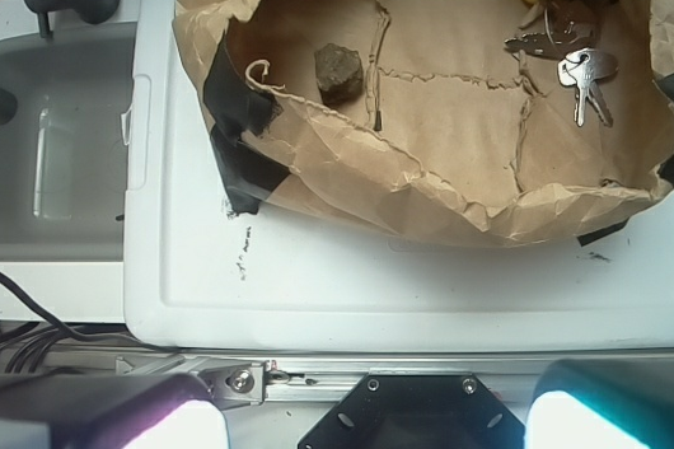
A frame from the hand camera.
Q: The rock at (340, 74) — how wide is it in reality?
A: 0.030 m
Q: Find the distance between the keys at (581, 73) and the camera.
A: 0.279 m
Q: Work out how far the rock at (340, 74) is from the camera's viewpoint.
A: 0.261 m
